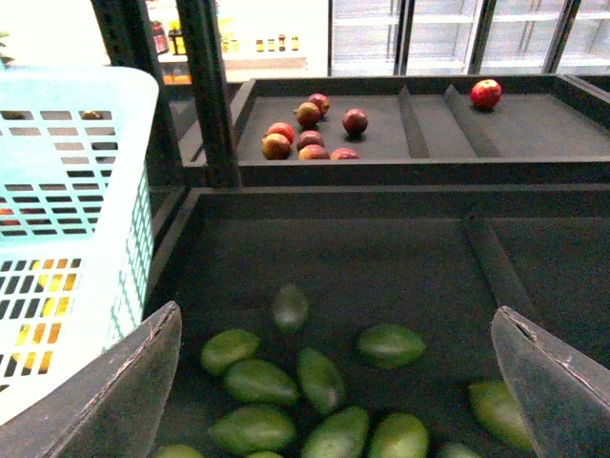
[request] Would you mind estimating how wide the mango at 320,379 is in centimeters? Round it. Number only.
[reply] 5
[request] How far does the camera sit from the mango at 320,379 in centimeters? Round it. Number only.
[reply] 45
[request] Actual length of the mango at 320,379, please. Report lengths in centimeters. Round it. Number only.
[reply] 8
